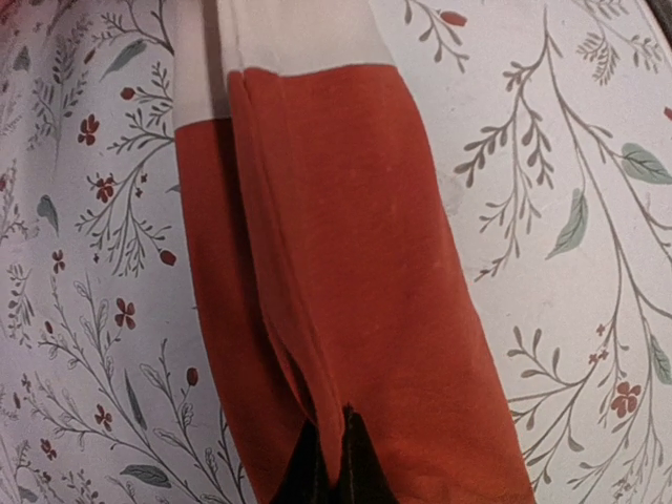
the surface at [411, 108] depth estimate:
11.5 cm
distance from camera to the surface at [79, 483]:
14.9 cm
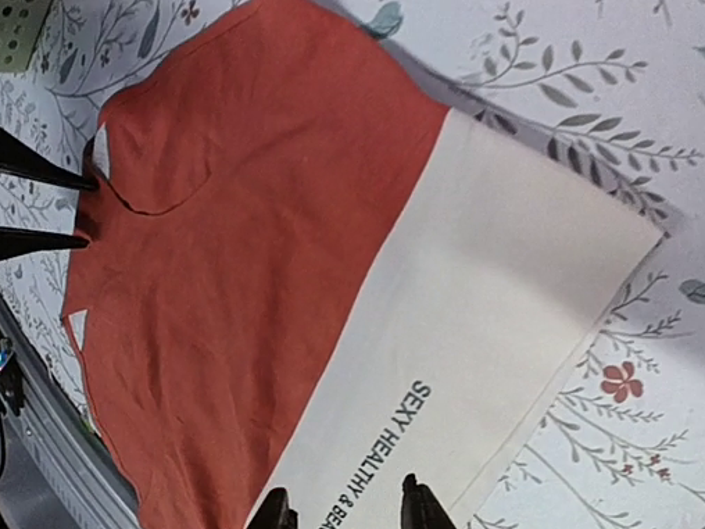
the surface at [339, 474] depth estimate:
19.0 cm
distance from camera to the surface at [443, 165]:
15.5 cm
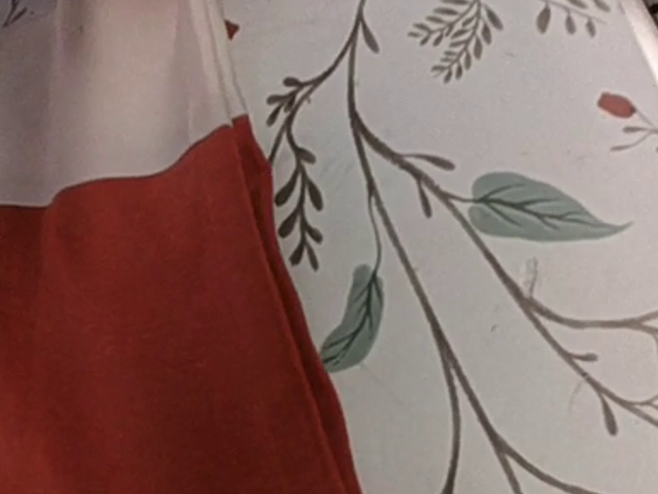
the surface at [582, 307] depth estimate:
10.9 cm
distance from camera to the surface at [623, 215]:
11.1 cm
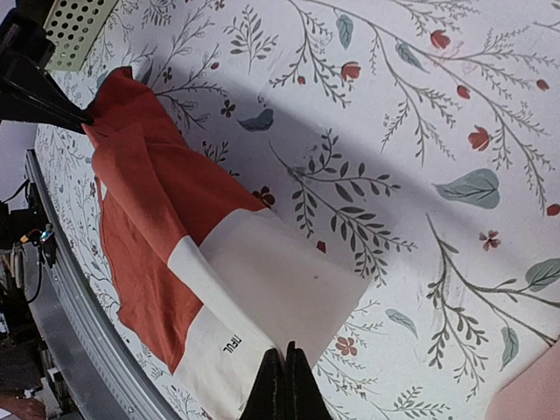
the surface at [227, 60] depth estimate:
19.3 cm
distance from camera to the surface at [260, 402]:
6.2 cm
